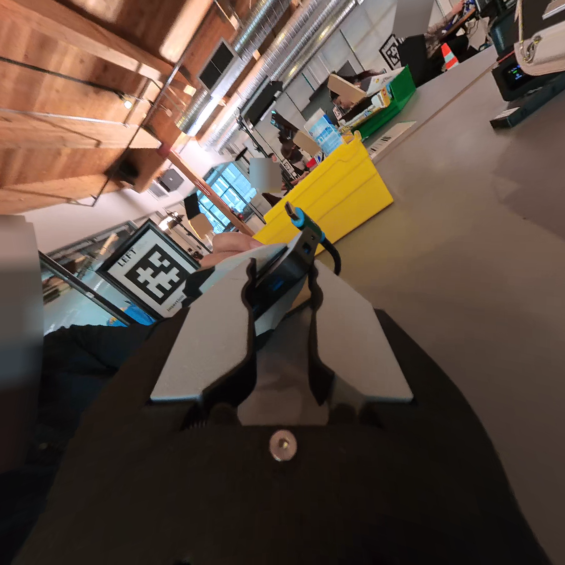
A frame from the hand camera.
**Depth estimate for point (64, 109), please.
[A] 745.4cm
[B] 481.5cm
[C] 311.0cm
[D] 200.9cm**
C

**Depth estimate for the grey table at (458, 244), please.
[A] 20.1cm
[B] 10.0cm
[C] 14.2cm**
A

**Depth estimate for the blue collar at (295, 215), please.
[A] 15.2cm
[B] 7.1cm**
A

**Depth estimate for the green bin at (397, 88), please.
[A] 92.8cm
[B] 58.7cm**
A

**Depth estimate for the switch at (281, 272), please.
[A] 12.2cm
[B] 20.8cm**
A

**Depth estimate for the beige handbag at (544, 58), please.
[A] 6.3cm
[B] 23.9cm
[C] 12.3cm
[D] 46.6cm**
C

